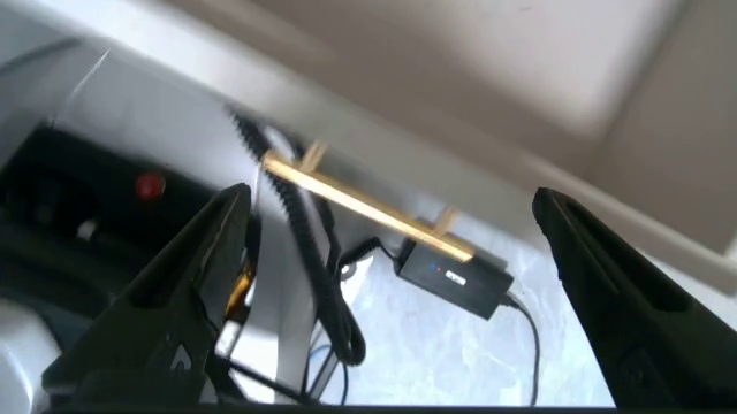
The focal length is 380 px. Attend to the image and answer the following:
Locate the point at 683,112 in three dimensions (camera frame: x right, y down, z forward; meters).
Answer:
(0.198, -0.059, 0.232)

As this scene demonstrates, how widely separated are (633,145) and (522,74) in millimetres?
98

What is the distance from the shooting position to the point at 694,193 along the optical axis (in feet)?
0.663

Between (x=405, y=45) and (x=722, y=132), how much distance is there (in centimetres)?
20.6

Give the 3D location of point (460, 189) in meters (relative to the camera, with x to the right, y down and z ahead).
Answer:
(0.036, -0.006, 0.143)

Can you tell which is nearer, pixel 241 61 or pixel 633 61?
pixel 241 61

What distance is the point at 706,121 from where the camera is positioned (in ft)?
0.704

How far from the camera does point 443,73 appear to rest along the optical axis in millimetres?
299

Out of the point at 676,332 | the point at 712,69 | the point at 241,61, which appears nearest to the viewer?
the point at 676,332

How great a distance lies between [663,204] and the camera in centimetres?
21.8

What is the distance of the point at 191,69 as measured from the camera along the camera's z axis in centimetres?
13.3

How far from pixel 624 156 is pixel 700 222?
0.279 feet

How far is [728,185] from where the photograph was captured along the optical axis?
18.7 centimetres

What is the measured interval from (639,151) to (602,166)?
3.0cm

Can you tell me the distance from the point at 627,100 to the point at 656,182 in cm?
9.0

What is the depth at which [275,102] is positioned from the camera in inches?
5.38

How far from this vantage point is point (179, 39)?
5.16 inches

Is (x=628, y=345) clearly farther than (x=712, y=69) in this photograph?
No

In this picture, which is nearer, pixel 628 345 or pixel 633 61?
pixel 628 345

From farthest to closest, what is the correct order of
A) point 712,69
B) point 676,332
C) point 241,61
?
point 712,69 → point 241,61 → point 676,332

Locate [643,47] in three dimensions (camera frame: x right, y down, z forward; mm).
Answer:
(213, -122, 287)

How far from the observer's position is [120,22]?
129 mm

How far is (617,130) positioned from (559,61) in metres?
0.071
